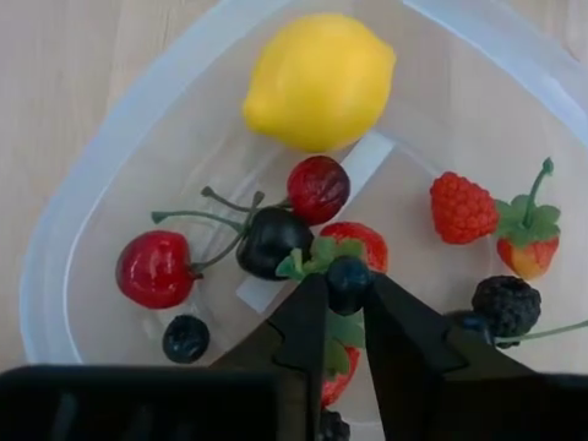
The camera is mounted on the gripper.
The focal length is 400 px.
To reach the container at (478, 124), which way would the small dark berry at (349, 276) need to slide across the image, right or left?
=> Right.
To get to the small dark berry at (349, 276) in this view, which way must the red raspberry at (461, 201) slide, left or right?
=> Left.
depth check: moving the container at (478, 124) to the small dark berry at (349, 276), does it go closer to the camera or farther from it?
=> Closer.
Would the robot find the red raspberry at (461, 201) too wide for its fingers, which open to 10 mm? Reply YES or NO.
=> YES.
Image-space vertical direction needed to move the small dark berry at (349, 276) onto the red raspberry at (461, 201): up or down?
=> Up.
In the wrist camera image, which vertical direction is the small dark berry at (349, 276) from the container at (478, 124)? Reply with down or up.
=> Down.
